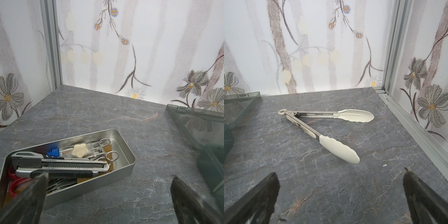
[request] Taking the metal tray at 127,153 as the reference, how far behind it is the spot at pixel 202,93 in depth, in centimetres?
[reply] 21.4 centimeters.
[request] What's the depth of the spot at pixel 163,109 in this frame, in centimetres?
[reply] 43.0 centimeters.
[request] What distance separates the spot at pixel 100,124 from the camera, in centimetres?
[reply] 32.6 centimeters.
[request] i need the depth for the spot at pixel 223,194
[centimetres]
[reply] 19.6 centimeters.
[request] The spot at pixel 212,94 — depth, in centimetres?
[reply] 45.3 centimeters.
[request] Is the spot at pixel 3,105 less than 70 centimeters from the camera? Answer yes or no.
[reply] Yes.
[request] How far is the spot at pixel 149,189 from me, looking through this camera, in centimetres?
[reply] 21.0 centimeters.
